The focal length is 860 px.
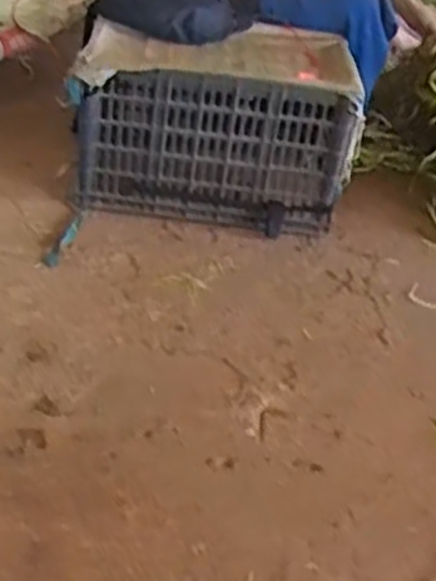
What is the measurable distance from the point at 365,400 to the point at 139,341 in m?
0.358

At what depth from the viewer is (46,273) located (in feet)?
4.824

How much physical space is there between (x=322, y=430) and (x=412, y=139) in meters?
1.080

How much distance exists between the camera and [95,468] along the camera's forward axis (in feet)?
3.679

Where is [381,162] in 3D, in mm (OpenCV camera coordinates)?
(369, -290, 1962)

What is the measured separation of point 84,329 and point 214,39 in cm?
70.7

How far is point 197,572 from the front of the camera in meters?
1.001

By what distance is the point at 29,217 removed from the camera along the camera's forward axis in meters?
1.590

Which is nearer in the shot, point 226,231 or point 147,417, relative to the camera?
point 147,417

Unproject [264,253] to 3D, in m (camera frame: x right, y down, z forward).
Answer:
(0.087, -0.069, 1.608)

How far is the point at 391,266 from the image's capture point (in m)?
1.643

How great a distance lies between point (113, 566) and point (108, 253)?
674mm

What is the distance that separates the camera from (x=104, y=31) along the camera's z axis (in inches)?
63.28

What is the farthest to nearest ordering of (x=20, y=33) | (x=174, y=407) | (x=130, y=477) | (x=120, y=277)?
1. (x=20, y=33)
2. (x=120, y=277)
3. (x=174, y=407)
4. (x=130, y=477)

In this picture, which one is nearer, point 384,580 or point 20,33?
point 384,580

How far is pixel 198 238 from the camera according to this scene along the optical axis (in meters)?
1.614

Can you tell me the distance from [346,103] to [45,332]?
2.174 ft

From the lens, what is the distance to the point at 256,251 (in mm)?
1609

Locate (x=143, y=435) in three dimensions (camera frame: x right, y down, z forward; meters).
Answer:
(-0.103, 0.199, 1.169)

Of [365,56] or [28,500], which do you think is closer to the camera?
[28,500]

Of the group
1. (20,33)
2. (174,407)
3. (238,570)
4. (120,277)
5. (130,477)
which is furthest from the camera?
(20,33)

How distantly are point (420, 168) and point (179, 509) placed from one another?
111.9cm

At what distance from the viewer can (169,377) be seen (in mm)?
1281
